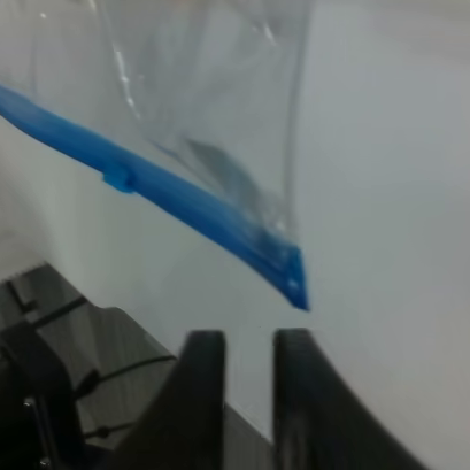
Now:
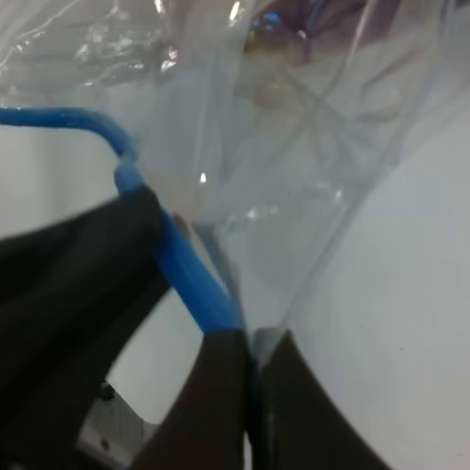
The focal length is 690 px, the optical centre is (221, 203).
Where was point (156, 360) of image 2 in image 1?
[96, 244]
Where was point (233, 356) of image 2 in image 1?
on the gripper
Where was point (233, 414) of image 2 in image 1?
on the gripper
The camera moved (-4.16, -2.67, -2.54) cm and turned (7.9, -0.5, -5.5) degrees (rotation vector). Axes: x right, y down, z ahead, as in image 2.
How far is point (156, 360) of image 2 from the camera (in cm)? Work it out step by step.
Match in image 1: (96, 244)
Lens distortion: small
Without the rotation = (96, 244) rotated by (-7.9, 0.5, 5.5) degrees = (92, 328)
Disparity in x = 92 - 156 = -64 px
Pixels from centre = 92 - 221 = -129 px
Depth = (focal length · move right - pixels from centre · move ahead) / disparity = (690 · (-4.16) - (-129) · (-2.54)) / (-64) = (-2870.4 - 327.66) / (-64) = -3198.06 / (-64) = 50.0 cm
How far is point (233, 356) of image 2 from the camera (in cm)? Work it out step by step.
Match in image 1: it moves with the camera, so can't triangulate
Depth ≈ 10.3 cm
